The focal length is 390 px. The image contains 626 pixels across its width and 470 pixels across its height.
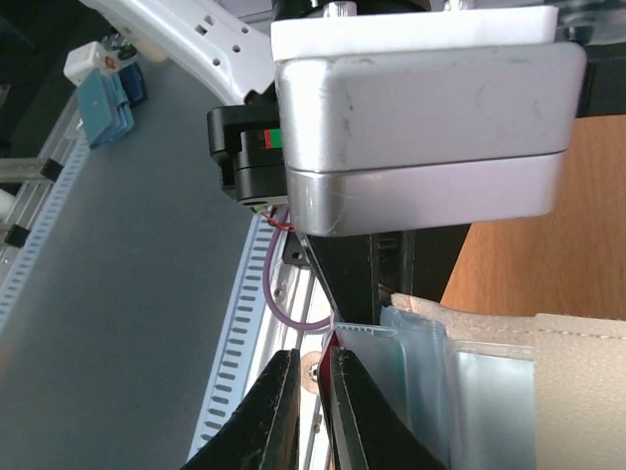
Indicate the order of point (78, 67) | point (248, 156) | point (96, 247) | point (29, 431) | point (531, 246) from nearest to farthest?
point (248, 156), point (531, 246), point (29, 431), point (96, 247), point (78, 67)

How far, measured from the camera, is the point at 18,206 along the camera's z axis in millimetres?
620

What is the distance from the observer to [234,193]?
124mm

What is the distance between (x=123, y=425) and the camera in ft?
1.287

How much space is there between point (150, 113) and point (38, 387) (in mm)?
399

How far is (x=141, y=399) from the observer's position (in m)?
0.398

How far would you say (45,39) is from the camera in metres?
3.009

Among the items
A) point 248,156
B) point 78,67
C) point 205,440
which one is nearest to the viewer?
point 248,156

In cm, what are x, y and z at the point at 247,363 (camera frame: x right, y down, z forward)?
(-6.3, 12.3, 37.6)

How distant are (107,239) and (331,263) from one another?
1.590ft

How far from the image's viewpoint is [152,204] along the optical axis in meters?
0.512

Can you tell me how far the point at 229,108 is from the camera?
0.113m

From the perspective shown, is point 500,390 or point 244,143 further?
point 244,143

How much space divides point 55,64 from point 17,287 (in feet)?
9.747

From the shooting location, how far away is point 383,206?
2.13 inches

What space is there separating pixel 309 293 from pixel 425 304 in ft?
0.923

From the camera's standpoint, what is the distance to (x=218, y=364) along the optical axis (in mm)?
385

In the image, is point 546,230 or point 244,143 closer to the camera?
point 244,143

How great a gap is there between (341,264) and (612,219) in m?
0.313

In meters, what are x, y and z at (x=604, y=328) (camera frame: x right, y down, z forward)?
(0.047, 0.015, 0.063)

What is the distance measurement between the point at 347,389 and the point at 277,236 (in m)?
0.346

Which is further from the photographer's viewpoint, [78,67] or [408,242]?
[78,67]

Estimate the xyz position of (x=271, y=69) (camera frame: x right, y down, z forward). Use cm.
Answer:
(-3.2, -12.8, 30.0)
